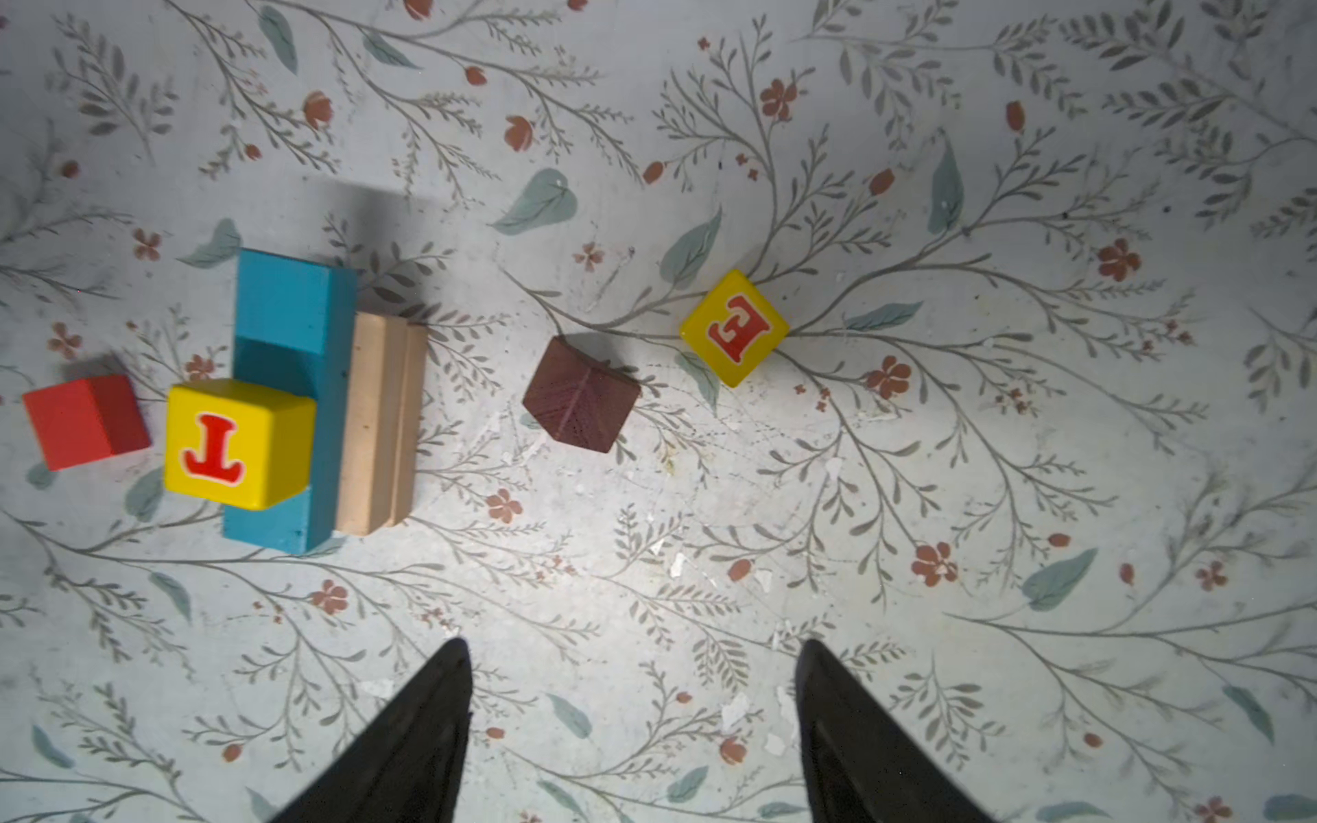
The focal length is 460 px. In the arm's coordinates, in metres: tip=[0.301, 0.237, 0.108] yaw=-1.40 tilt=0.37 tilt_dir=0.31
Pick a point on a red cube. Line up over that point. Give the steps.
Red cube: pixel (103, 404)
Spot straight below the gripper: (642, 507)
Error right in the image ≈ -0.214 m
Error up in the image ≈ 0.040 m
Image right, in the arm's axes = (cos(yaw), sin(yaw)) = (cos(-1.40), sin(-1.40)) = (0.170, -0.985)
Image up, in the arm's axes = (-sin(yaw), cos(yaw)) = (0.985, 0.170)
Move = error right × image right + error up × image up = -0.214 × (0.170, -0.985) + 0.040 × (0.985, 0.170) = (0.003, 0.218) m
Goal = tip + move = (0.301, 0.237) + (0.003, 0.218) = (0.304, 0.455) m
Distance to move = √(0.003² + 0.218²) = 0.218 m
Lined up before moving (within 0.02 m)? 0.218 ≥ 0.02, so no
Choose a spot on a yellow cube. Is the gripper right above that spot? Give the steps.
Yellow cube: pixel (240, 435)
Spot straight below the gripper: (642, 507)
Error right in the image ≈ -0.110 m
Error up in the image ≈ 0.038 m
Image right, in the arm's axes = (cos(yaw), sin(yaw)) = (cos(-1.40), sin(-1.40)) = (0.170, -0.985)
Image up, in the arm's axes = (-sin(yaw), cos(yaw)) = (0.985, 0.170)
Move = error right × image right + error up × image up = -0.110 × (0.170, -0.985) + 0.038 × (0.985, 0.170) = (0.019, 0.115) m
Goal = tip + move = (0.301, 0.237) + (0.019, 0.115) = (0.320, 0.352) m
Distance to move = √(0.019² + 0.115²) = 0.117 m
Lined up (within 0.02 m)? 0.117 ≥ 0.02, so no
